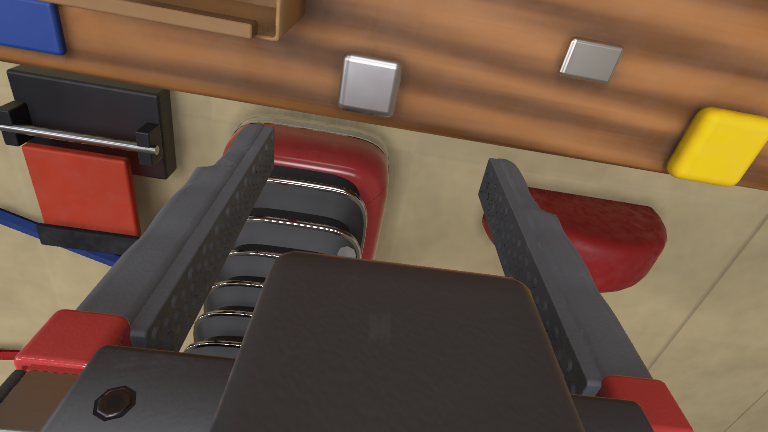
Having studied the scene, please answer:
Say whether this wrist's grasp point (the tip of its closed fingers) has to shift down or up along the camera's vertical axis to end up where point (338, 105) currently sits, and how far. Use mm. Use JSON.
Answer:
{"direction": "up", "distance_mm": 92}

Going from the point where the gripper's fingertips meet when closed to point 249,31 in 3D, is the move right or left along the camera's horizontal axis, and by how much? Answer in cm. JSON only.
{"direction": "left", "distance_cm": 8.8}

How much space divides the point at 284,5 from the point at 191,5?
0.094 meters

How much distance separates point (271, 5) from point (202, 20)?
0.439 ft

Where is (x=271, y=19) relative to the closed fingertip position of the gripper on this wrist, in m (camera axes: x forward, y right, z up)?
(0.188, -0.091, 0.141)

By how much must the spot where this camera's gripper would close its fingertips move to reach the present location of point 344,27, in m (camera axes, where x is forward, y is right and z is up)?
(0.246, -0.036, 0.159)

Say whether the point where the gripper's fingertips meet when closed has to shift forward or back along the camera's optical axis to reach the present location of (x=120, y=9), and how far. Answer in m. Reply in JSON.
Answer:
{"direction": "forward", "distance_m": 0.114}

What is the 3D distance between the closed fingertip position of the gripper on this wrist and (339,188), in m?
0.909

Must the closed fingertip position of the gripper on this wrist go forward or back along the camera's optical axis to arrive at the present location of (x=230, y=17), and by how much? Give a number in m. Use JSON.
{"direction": "forward", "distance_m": 0.125}

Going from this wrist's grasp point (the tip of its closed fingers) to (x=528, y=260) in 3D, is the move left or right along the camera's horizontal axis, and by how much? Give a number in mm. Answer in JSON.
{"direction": "right", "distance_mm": 40}

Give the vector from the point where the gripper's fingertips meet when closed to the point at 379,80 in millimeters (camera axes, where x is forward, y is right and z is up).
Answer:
(255, -3, 111)

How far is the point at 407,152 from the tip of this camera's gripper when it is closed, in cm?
115.7

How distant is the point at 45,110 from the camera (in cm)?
115.6

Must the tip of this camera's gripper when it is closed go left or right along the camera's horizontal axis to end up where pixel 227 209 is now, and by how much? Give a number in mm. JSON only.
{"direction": "left", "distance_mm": 40}

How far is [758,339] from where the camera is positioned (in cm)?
175.5

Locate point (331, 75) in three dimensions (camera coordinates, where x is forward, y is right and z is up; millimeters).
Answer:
(437, -53, 142)

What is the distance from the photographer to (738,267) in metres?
1.551

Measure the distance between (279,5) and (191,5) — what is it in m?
0.101

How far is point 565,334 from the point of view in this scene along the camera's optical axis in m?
0.092

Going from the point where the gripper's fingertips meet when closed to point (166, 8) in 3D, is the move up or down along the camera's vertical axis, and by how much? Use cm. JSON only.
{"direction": "up", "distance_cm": 11.4}
